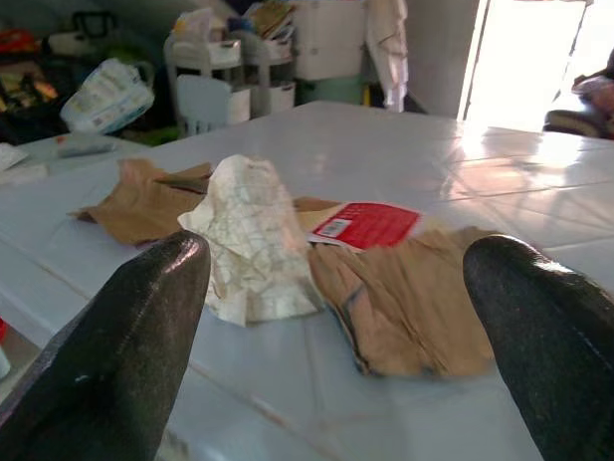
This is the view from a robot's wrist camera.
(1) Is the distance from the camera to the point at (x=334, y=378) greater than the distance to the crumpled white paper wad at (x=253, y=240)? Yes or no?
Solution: no
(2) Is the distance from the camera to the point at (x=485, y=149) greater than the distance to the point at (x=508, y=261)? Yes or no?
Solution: yes
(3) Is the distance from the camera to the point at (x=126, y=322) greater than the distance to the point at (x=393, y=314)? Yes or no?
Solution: no
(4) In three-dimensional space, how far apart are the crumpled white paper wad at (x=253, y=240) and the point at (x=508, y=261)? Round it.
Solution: about 24 cm
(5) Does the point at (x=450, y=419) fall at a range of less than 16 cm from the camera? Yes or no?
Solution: no
